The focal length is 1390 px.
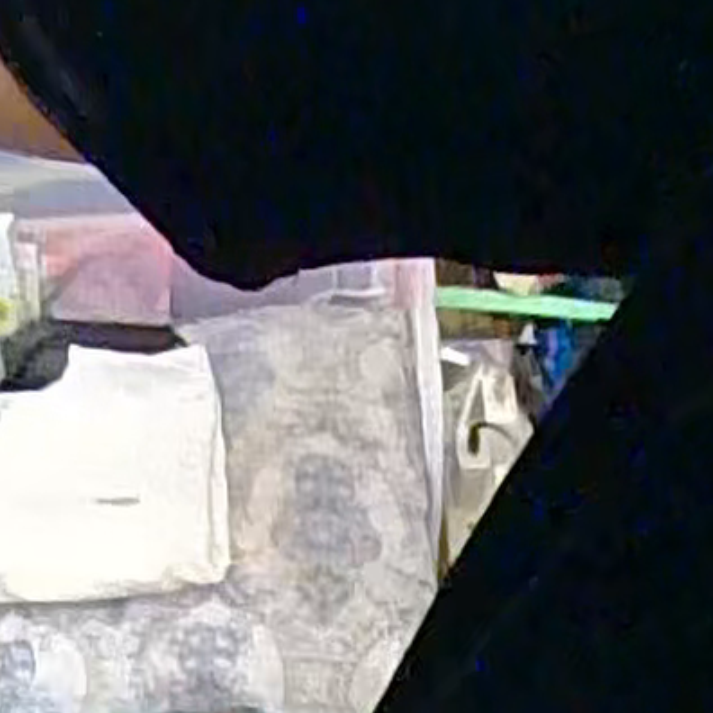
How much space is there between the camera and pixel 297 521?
0.935 metres

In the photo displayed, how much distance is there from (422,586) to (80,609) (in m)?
0.226

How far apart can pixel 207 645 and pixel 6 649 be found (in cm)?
13.5

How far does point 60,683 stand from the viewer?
35.90 inches

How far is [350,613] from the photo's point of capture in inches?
35.32

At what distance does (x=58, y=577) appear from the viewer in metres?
0.916

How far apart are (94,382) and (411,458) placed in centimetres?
22.9

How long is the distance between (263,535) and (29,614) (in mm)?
163

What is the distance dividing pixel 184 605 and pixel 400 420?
197 mm

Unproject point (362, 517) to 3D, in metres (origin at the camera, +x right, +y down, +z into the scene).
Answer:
(0.004, 0.108, 0.942)

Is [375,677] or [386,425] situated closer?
[375,677]

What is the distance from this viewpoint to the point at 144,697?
91.5 cm

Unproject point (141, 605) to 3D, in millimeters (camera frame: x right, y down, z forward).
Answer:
(-142, 165, 919)

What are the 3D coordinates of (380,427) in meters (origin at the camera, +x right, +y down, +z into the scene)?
(0.016, 0.049, 0.972)

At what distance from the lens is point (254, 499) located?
94.5cm

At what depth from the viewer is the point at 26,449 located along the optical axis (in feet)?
3.135

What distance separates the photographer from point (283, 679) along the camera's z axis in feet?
2.895

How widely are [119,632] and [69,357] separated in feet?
0.659

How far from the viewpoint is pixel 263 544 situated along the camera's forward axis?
930 mm
